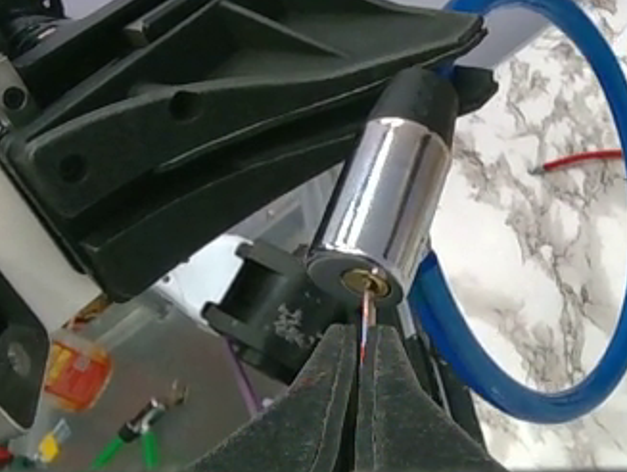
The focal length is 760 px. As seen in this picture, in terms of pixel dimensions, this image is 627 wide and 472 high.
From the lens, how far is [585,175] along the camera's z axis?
1.784 feet

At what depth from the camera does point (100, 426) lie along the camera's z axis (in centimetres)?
82.8

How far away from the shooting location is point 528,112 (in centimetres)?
62.4

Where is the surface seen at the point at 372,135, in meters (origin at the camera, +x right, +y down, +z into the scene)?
(0.014, -0.024, 0.178)

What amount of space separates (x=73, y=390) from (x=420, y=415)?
2.677 feet

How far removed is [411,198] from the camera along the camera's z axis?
0.543ft

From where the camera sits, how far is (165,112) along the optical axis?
0.202 metres

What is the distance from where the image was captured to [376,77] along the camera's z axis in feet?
0.647

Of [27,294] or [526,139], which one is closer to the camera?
[27,294]

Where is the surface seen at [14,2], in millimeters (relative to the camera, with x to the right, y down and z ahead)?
(-109, -85, 288)

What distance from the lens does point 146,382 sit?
2.658ft

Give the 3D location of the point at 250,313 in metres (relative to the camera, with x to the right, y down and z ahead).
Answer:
(-0.040, 0.050, 0.493)

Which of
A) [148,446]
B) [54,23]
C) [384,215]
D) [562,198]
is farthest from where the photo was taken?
[148,446]

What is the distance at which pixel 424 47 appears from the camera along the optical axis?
19.4 cm

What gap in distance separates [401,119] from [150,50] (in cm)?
7.9

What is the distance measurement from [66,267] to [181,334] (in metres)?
0.596

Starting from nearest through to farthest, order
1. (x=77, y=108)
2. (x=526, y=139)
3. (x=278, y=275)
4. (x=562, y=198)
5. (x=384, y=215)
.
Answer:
(x=384, y=215)
(x=77, y=108)
(x=278, y=275)
(x=562, y=198)
(x=526, y=139)

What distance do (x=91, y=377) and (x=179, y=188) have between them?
695 mm

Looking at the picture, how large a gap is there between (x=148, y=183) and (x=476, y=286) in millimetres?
386

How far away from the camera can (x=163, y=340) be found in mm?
836

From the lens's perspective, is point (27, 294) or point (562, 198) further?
point (562, 198)

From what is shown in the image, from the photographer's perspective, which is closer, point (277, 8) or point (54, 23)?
point (277, 8)

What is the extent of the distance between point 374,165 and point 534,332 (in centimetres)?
36.9
